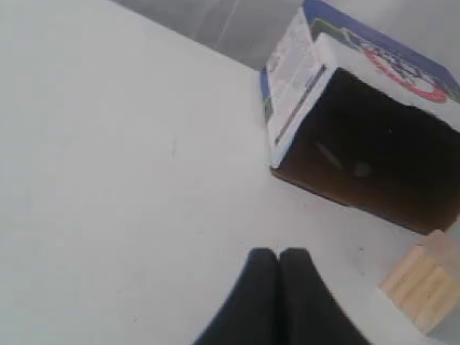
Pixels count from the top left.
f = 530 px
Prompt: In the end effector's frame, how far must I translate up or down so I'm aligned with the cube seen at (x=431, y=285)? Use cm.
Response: Down 20.9 centimeters

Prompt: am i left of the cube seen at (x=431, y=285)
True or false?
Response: True

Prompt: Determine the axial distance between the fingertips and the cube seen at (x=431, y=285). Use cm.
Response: 29.7 centimeters

